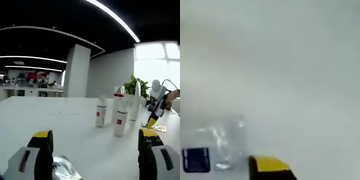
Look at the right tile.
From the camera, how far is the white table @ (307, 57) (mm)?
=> The estimated depth of the white table @ (307, 57) from the camera is 204 millimetres.
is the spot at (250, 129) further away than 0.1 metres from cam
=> Yes
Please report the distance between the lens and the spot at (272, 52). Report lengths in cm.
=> The distance between the lens and the spot at (272, 52) is 18.5 centimetres.
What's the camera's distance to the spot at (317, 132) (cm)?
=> The spot at (317, 132) lies at roughly 17.0 centimetres from the camera.
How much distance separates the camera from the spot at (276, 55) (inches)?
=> The z-distance from the camera to the spot at (276, 55) is 7.3 inches.
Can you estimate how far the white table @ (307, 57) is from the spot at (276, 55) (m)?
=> From the spot at (276, 55) to the white table @ (307, 57) it is 0.047 metres.
